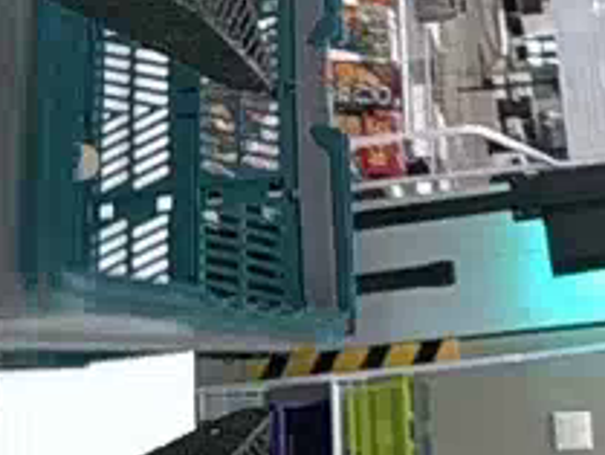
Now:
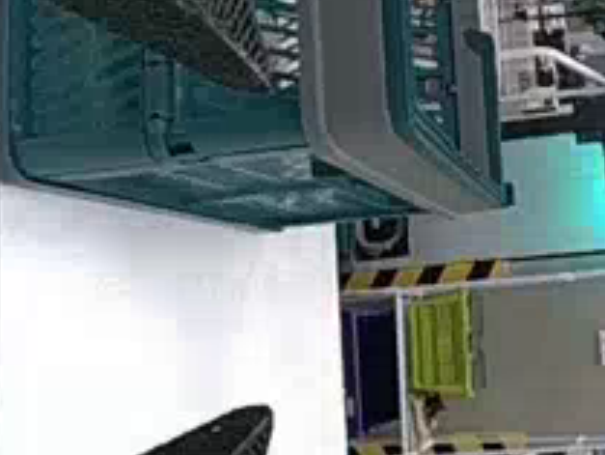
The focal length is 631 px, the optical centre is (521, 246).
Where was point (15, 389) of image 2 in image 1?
out of view
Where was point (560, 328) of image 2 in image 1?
[512, 412]
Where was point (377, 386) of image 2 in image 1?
out of view
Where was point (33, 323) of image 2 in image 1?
out of view
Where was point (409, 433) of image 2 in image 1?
out of view
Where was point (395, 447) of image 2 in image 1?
out of view
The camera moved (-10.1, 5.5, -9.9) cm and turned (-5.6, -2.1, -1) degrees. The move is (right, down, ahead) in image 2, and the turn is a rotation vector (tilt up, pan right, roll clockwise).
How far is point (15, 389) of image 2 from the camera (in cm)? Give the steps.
Match in image 1: out of view, so can't triangulate
Depth by eye: about 35.7 cm
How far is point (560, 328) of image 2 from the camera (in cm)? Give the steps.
Match in image 1: (512, 412)
Lens distortion: small
With the camera's turn undone = (512, 412) rotated by (5.6, 2.1, 1) degrees = (533, 348)
Shift in x = 533 - 560 = -27 px
Pixels from centre = 533 - 521 = 12 px
Depth = (focal length * move right - pixels from centre * move ahead) / shift = (631 * (-10.1) - 12 * (-9.9)) / (-27) = (-6373.1 - (-118.8)) / (-27) = -6254.3 / (-27) = 231.6 cm
